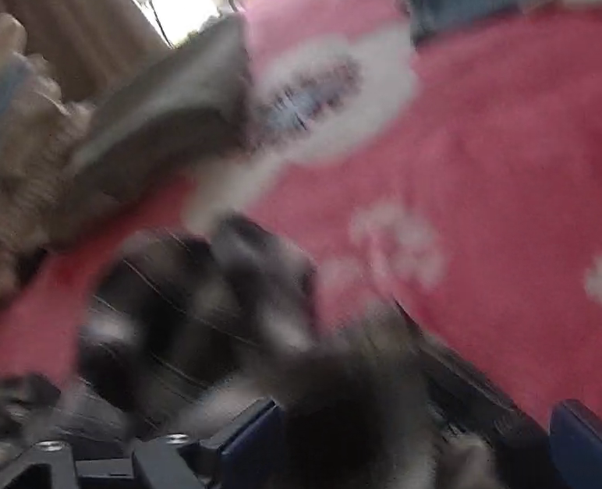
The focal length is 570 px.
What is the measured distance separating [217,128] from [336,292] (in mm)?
233

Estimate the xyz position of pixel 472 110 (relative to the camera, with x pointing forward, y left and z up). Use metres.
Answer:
(0.286, -0.088, 0.071)

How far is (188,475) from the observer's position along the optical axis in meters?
0.077

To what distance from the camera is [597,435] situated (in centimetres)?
8.3

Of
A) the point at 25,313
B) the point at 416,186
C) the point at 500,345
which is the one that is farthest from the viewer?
the point at 25,313

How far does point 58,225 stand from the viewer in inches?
19.84

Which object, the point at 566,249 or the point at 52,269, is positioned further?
the point at 52,269

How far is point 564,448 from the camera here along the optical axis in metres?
0.092

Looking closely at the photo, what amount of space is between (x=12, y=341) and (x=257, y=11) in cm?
47.7

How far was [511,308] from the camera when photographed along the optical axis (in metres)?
0.191

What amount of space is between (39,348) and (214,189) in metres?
0.176

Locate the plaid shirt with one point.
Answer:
(338, 439)

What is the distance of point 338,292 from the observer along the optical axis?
9.71 inches

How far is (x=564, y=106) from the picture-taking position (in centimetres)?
24.9

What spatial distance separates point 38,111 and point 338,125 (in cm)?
39.5

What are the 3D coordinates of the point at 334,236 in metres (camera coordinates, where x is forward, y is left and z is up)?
(0.275, -0.016, 0.004)

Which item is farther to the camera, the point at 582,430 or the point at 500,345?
the point at 500,345

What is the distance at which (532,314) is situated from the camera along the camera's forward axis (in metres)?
0.184
